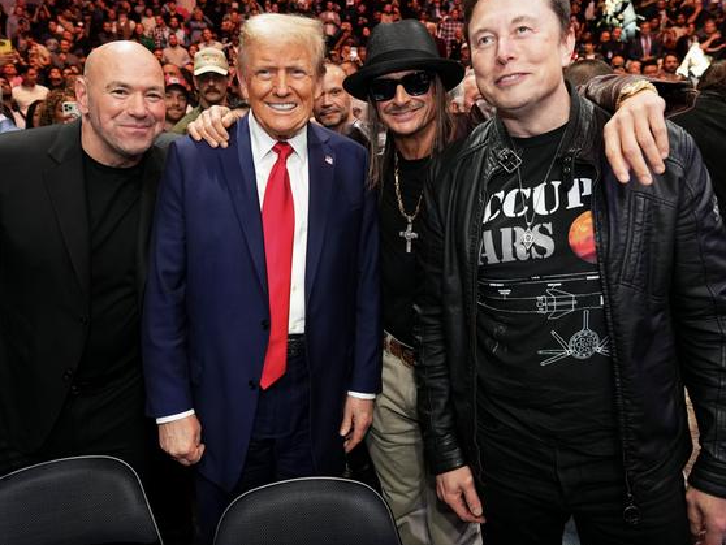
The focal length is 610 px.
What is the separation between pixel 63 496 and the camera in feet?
5.35

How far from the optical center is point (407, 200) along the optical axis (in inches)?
84.0

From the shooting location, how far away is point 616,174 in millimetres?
1405

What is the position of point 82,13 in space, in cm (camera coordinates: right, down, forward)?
(-638, -589, 1376)

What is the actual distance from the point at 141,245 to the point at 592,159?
1391 millimetres

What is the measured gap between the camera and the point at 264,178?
1.97 m

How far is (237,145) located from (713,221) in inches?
53.4

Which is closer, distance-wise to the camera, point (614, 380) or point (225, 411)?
point (614, 380)

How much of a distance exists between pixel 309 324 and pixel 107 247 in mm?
711

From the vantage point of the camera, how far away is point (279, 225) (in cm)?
194

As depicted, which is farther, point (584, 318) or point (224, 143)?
point (224, 143)

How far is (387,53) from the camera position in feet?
6.84

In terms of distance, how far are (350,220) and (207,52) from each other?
3450mm

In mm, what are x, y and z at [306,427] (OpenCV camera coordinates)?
(-190, 519, 2071)

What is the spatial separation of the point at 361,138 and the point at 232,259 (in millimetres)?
1445

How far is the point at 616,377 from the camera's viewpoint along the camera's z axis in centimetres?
150

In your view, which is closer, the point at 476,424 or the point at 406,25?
the point at 476,424

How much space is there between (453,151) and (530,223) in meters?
0.36

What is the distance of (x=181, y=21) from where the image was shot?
1400 centimetres

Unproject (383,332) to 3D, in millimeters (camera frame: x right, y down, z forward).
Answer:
(72, 214, 2210)

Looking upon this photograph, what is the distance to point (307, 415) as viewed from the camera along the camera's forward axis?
2072 millimetres
